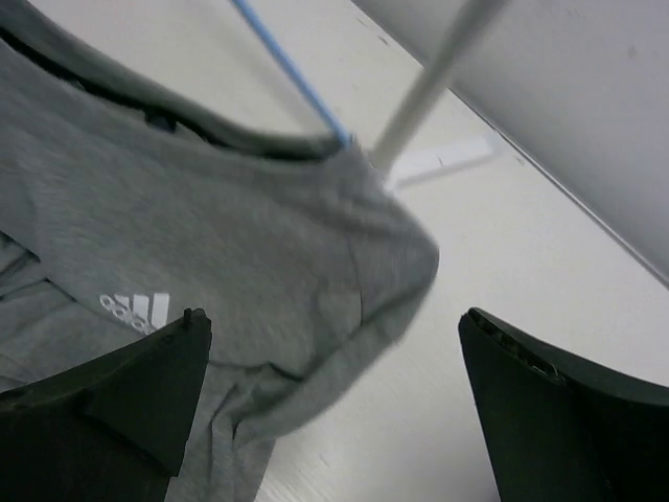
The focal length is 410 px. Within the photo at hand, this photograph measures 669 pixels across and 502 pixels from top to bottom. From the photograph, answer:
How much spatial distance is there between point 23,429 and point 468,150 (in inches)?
19.42

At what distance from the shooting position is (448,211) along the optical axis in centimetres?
43.6

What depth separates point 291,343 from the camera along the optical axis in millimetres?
277

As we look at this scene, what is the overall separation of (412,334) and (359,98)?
27.6 cm

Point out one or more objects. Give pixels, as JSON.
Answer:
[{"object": "hanger wire", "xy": [287, 68]}]

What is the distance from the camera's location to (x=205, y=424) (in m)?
0.268

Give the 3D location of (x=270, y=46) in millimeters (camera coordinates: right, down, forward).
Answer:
(-74, -237, 466)

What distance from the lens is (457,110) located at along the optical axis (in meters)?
0.512

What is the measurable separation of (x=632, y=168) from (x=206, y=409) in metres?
0.528

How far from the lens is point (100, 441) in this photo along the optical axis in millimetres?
79

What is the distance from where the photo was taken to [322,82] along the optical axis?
1.532ft

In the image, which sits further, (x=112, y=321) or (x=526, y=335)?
(x=112, y=321)

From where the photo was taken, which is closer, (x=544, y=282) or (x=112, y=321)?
(x=112, y=321)

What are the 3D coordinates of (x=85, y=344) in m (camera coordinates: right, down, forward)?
(-0.165, 0.060, 0.268)

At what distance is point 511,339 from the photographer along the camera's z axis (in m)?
0.107

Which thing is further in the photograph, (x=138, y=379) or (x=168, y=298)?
(x=168, y=298)

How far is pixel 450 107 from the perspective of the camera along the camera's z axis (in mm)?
510

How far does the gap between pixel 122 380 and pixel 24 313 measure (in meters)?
0.233
